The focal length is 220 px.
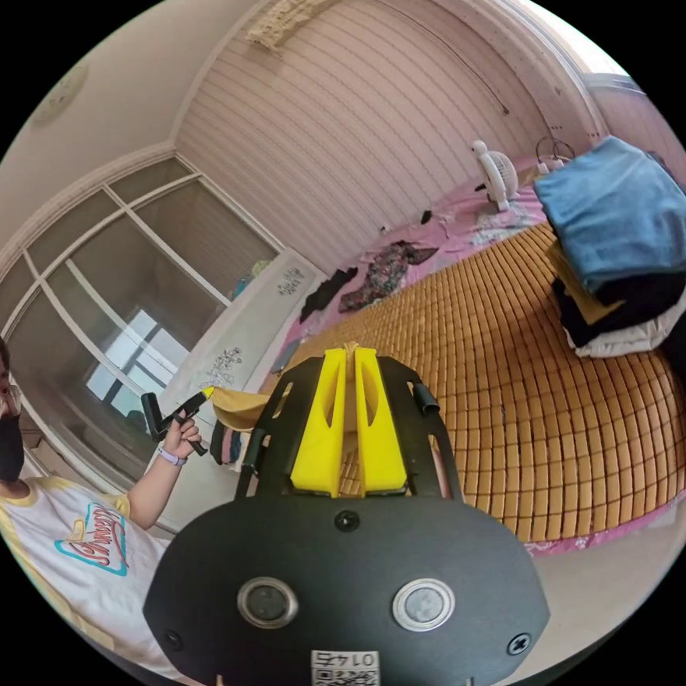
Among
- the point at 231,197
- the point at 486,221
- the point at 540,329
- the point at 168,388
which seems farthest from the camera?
the point at 231,197

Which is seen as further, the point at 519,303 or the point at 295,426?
the point at 519,303

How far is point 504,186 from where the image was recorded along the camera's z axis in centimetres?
53.9

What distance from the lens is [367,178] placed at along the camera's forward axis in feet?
4.333

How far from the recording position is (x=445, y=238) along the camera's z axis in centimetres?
82.1

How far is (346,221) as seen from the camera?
1.620m

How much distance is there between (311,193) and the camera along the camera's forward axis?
4.945ft

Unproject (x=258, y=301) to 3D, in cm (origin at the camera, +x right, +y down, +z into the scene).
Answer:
(-61.5, -30.4, 151.5)

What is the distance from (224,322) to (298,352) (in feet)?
1.835

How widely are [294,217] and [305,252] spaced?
339 mm

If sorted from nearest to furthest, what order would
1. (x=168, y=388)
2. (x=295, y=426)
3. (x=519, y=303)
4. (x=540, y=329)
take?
(x=295, y=426) < (x=540, y=329) < (x=519, y=303) < (x=168, y=388)

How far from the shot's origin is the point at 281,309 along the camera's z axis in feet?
5.269

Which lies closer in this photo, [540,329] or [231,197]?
[540,329]

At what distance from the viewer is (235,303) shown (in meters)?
1.402

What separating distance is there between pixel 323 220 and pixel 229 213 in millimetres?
948

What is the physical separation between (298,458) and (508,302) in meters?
0.530

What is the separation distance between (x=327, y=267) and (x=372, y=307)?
1256 millimetres

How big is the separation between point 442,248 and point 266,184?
1580 millimetres

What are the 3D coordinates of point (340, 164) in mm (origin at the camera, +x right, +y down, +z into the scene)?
(-27, -1281, 1283)

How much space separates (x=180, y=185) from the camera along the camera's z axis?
1.377 m

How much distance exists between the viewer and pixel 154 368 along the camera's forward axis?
101.8cm

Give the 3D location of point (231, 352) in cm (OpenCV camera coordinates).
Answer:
(-69.6, 5.7, 127.4)

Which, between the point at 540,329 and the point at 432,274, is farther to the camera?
the point at 432,274
